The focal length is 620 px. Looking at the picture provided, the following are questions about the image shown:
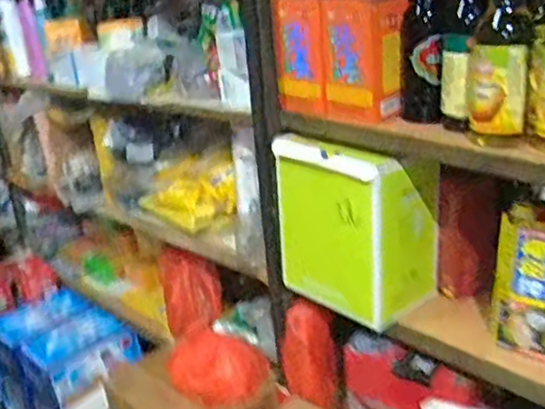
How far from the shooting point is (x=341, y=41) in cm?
90.2

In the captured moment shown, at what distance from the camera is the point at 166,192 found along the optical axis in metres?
1.418

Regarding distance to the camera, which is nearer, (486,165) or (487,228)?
(486,165)

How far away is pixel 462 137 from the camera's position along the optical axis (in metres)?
0.803

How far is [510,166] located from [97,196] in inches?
45.12

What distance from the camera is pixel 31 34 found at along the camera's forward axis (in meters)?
1.834

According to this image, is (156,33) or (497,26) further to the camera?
(156,33)

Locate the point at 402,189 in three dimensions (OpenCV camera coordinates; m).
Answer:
(0.193, -0.023, 0.919)

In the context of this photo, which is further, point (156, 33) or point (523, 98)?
point (156, 33)

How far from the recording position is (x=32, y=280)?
196.0 cm

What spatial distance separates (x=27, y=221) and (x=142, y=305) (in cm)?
65.5

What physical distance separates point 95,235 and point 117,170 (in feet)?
1.927

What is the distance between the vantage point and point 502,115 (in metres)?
0.753

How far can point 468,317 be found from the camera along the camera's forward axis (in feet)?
3.348

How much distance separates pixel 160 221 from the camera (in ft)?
4.698

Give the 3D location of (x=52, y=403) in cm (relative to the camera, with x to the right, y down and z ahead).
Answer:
(-57.0, 51.5, 166.8)

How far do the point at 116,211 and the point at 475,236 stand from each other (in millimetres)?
937

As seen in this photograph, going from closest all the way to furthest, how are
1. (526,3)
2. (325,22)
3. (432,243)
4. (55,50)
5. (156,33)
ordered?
(526,3)
(325,22)
(432,243)
(156,33)
(55,50)

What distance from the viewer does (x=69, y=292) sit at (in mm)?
1953

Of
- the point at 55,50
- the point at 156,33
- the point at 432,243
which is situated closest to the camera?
the point at 432,243

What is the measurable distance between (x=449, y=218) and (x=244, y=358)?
0.486 m

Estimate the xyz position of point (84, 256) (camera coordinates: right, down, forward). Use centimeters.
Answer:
(-61.2, 16.8, 207.5)

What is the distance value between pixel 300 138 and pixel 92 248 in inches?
50.60
